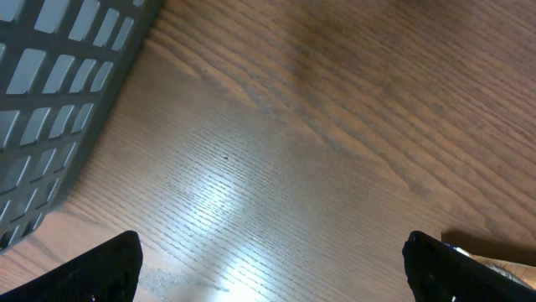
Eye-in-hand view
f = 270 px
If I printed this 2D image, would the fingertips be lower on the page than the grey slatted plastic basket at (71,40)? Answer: Yes.
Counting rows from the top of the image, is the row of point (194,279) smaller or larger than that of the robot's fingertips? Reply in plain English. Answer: The row number is larger for point (194,279).
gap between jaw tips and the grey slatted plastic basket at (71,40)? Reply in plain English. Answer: Looks like 15.9 cm.
